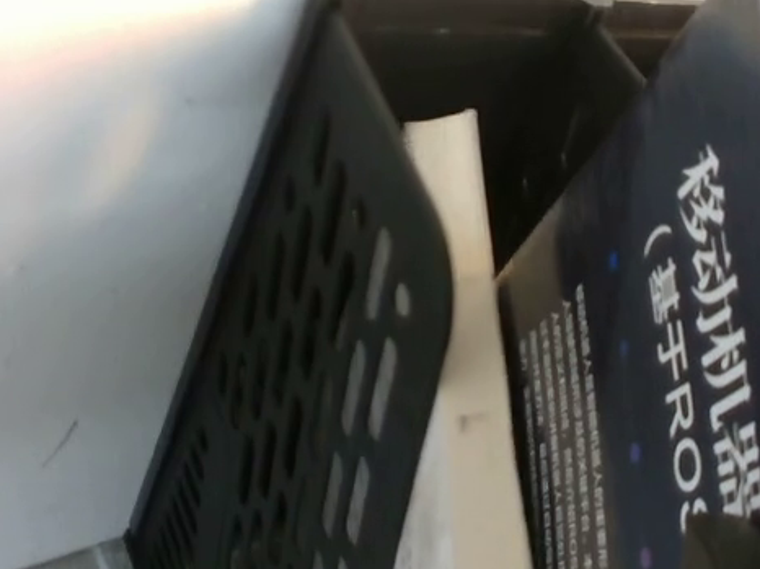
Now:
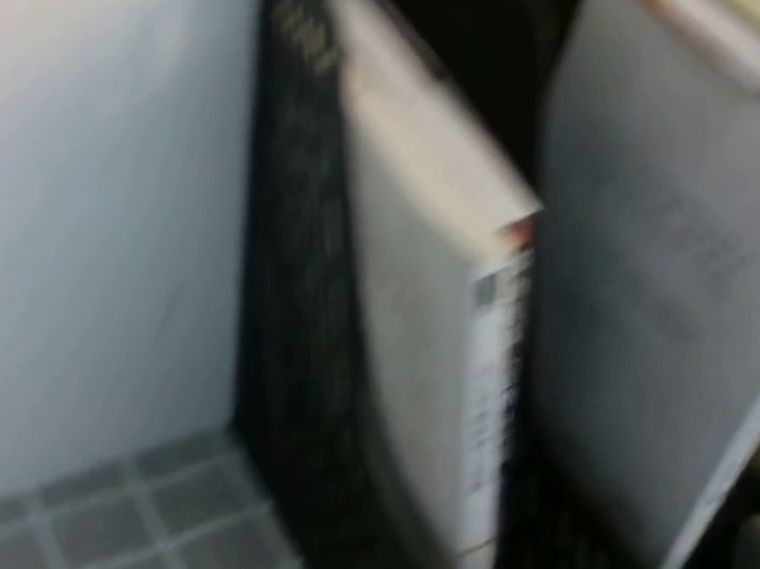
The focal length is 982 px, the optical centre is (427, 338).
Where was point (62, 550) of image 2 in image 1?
out of view
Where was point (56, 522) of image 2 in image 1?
out of view
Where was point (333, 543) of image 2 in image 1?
out of view
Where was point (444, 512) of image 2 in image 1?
out of view
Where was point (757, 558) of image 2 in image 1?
on the gripper
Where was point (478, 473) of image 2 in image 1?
out of view
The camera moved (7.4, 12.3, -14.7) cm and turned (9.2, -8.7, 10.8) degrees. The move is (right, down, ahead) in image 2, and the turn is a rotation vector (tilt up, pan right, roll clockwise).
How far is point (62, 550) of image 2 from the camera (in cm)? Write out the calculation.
In image 1: out of view, so can't triangulate
Depth by eye ≈ 54.2 cm
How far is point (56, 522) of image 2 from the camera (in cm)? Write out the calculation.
In image 1: out of view, so can't triangulate
Depth by eye ≈ 55.3 cm
